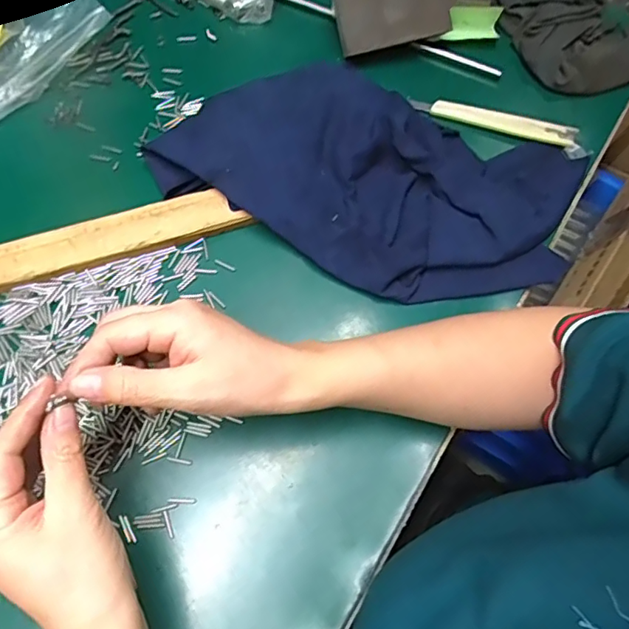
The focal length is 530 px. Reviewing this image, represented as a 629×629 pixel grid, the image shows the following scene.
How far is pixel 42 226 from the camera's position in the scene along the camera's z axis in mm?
427

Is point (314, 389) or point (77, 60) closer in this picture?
point (314, 389)

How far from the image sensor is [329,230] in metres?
0.408

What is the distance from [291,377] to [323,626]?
0.155 m

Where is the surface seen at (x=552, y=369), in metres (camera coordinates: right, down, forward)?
(0.145, 0.034, 0.321)

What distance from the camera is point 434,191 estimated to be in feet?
1.366

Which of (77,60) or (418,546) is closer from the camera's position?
(418,546)

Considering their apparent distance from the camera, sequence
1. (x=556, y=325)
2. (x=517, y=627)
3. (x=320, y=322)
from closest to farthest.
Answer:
(x=517, y=627) → (x=556, y=325) → (x=320, y=322)

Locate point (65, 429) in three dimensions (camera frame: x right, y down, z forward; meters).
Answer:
(-0.128, 0.059, 0.270)

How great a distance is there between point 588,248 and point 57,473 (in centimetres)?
71.9

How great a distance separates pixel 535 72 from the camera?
491mm

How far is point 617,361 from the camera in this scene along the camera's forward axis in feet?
0.882

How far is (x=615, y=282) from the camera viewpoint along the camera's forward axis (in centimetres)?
54.6

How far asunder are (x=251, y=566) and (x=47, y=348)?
20.5 cm

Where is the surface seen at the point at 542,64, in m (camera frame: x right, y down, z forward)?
(0.212, -0.232, 0.489)

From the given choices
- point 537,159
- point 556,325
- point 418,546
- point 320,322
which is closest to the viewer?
point 418,546

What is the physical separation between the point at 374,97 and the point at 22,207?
302 millimetres

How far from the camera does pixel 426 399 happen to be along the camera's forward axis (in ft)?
1.046

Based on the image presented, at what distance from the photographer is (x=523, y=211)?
418 millimetres

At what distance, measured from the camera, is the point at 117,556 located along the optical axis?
26.2cm

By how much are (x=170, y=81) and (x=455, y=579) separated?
0.450 meters

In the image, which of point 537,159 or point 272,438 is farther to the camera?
point 537,159

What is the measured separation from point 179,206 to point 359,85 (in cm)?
18.1
